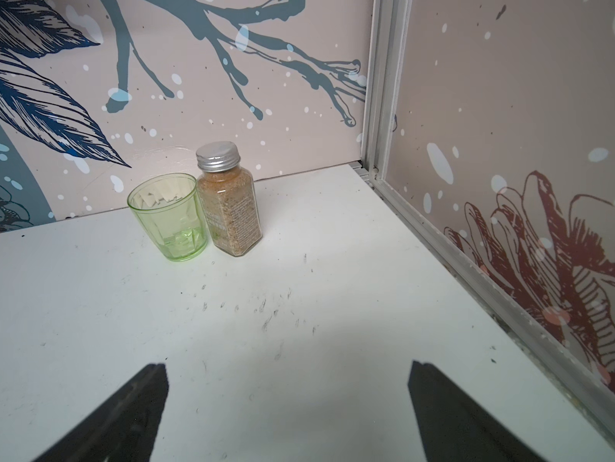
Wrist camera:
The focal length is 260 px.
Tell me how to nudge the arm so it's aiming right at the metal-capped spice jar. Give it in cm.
left: 6.4; up: 0.6

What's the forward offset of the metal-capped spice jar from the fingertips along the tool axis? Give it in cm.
18.8

